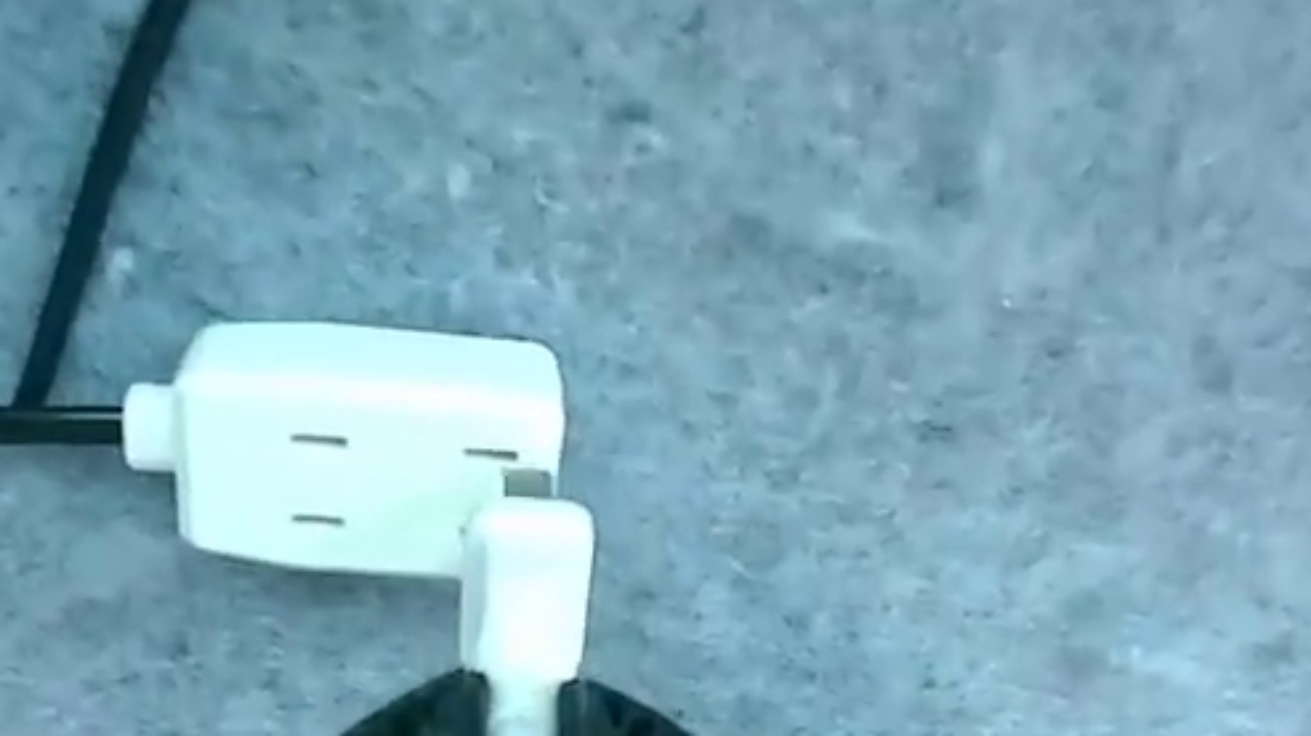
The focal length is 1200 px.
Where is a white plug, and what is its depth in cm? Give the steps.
Location: (320, 445)
Edge pixels: (122, 429), (557, 467)
Span in the image = √((557 − 122)² + (467 − 429)²) = 437 px
Actual span ≈ 5.7 cm
Depth = focal length × actual span ÷ span in the image = 1200 × 5.7 ÷ 437 = 15.7 cm
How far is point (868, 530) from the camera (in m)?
0.18
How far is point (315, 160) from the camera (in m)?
0.15
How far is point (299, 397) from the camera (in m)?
0.15
